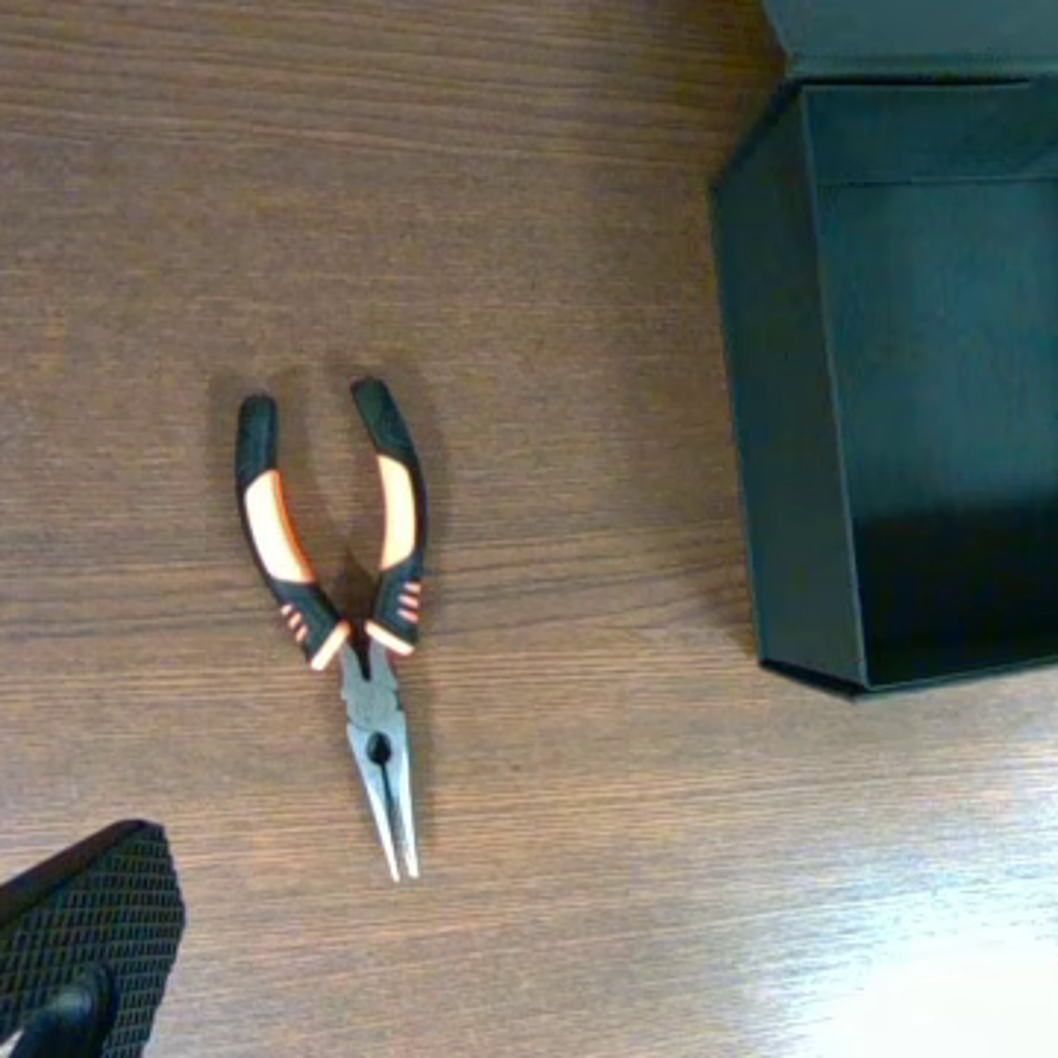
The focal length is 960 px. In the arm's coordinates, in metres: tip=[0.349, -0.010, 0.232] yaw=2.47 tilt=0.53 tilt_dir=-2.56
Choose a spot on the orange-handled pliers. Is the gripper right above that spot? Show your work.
Orange-handled pliers: at (383, 636)
Spot straight below the gripper: (499, 660)
Gap right in the picture ≈ -0.038 m
Gap up in the picture ≈ 0.009 m
Picture right, in the arm's axes = (cos(yaw), sin(yaw)) = (cos(2.47), sin(2.47)) = (-0.783, 0.622)
Picture up, in the arm's axes = (-sin(yaw), cos(yaw)) = (-0.622, -0.783)
Move = gap right · picture right + gap up · picture up = -0.038 · (-0.783, 0.622) + 0.009 · (-0.622, -0.783) = (0.024, -0.031) m
Target = tip + move = (0.349, -0.010) + (0.024, -0.031) = (0.373, -0.041) m
Distance to move = √(0.024² + (-0.031)²) = 0.039 m
Lined up (within 0.02 m)? 0.039 ≥ 0.02, so no
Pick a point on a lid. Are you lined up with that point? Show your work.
Lid: at (841, 54)
Spot straight below the gripper: (499, 660)
Gap right in the picture ≈ 0.093 m
Gap up in the picture ≈ 0.182 m
Picture right, in the arm's axes = (cos(yaw), sin(yaw)) = (cos(2.47), sin(2.47)) = (-0.783, 0.622)
Picture up, in the arm's axes = (-sin(yaw), cos(yaw)) = (-0.622, -0.783)
Move = gap right · picture right + gap up · picture up = 0.093 · (-0.783, 0.622) + 0.182 · (-0.622, -0.783) = (-0.186, -0.085) m
Target = tip + move = (0.349, -0.010) + (-0.186, -0.085) = (0.163, -0.095) m
Distance to move = √((-0.186)² + (-0.085)²) = 0.205 m
Lined up (within 0.02 m)? 0.205 ≥ 0.02, so no
